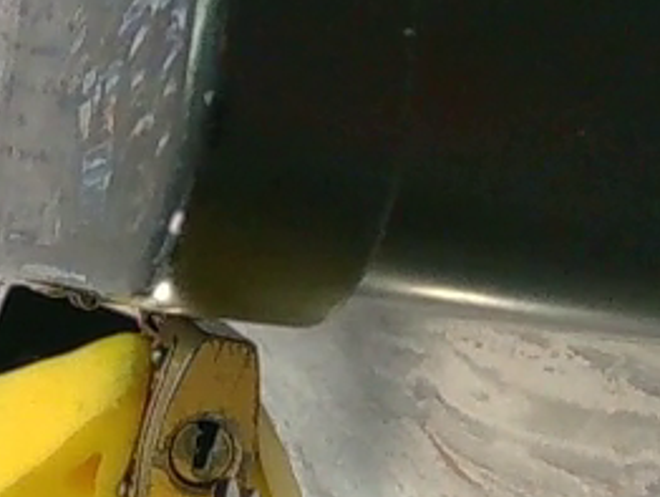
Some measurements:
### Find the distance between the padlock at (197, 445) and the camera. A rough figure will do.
It's roughly 12cm from the lens.

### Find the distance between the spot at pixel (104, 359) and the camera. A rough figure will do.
It's roughly 14cm from the lens.

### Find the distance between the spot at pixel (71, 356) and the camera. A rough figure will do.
It's roughly 14cm from the lens.

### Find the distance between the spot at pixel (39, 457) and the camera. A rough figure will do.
It's roughly 13cm from the lens.

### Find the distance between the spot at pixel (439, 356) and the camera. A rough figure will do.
It's roughly 26cm from the lens.

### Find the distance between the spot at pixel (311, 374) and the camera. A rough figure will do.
It's roughly 34cm from the lens.

